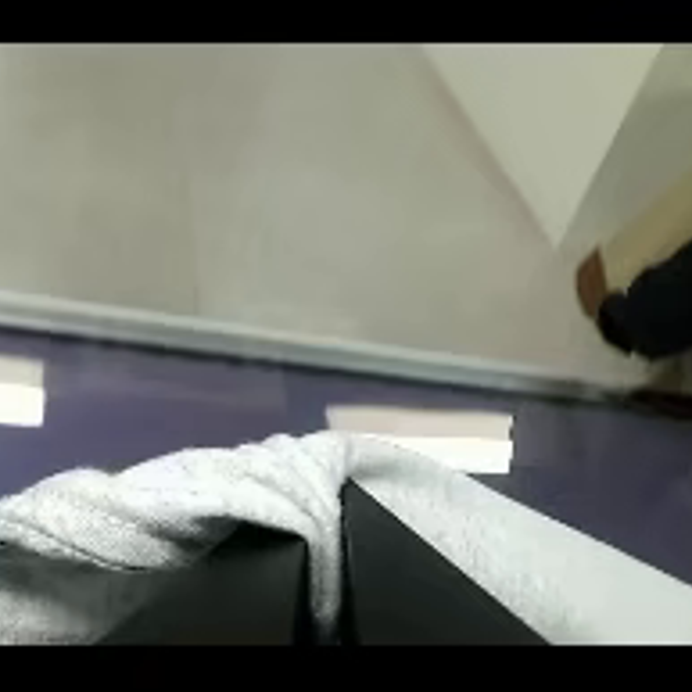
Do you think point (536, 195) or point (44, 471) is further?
point (536, 195)

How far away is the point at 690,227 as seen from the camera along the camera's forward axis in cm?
133.2

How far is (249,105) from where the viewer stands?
4.028 feet

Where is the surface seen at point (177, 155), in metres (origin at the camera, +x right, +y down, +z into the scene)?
(-0.246, -0.279, 1.256)

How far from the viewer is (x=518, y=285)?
1.43 meters

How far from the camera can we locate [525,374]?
4.505ft

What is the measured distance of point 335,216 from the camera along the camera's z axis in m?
1.33

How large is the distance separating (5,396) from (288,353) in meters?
0.39

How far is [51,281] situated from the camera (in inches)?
49.86

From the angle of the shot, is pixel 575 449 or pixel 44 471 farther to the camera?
pixel 575 449

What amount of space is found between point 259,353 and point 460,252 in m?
0.40

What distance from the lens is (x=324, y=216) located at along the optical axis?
1325 millimetres

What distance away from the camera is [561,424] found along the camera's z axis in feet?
4.15

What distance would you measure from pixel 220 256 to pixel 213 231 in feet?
0.14

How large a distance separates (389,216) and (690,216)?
1.501 ft

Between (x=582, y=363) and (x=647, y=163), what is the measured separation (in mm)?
348

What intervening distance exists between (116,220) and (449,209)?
51.1 cm

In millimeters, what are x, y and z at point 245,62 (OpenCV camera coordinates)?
(-139, -393, 1194)

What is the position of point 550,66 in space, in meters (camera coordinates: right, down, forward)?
(0.291, -0.400, 1.248)

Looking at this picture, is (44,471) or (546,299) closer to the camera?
(44,471)

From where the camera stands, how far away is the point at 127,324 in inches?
45.46
